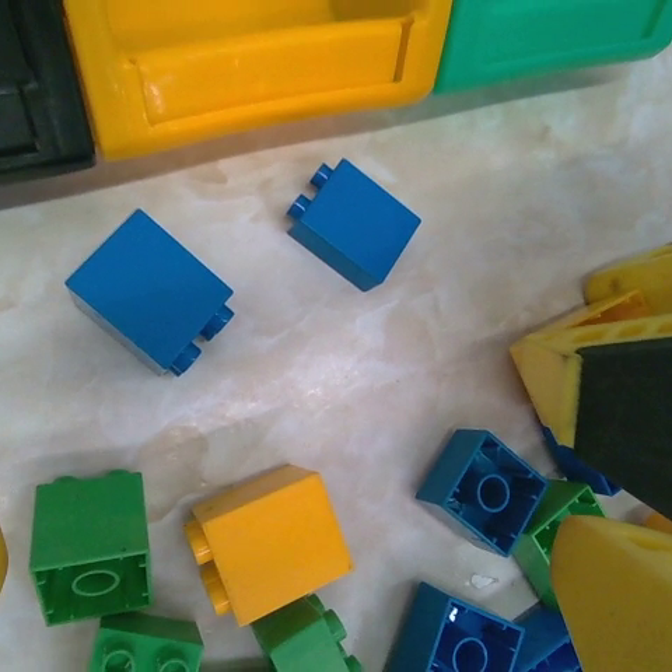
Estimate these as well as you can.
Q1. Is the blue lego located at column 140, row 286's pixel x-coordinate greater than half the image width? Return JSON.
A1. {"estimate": "no"}

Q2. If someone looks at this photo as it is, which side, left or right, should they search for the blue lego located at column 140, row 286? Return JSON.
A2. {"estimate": "left"}

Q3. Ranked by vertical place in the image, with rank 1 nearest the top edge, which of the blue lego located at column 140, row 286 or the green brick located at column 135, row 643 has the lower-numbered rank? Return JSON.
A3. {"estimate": "the blue lego"}

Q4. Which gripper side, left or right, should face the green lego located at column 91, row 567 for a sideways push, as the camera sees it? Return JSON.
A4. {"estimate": "left"}

